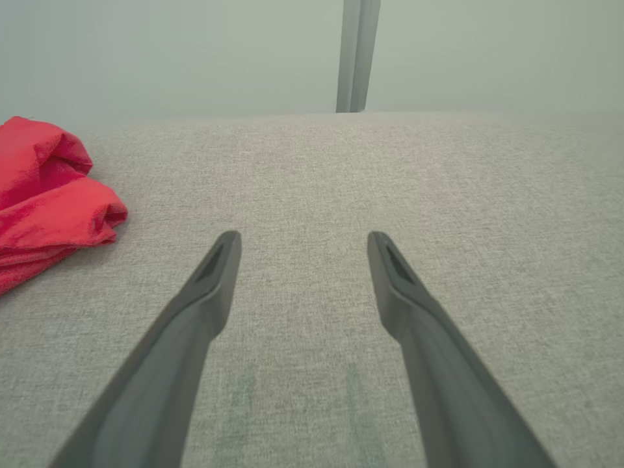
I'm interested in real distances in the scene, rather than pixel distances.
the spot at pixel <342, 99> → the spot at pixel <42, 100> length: 610 mm
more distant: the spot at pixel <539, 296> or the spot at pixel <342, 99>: the spot at pixel <342, 99>
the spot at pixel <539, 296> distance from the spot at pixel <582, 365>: 39 mm
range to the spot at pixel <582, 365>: 157 mm
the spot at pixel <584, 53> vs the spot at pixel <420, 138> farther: the spot at pixel <584, 53>
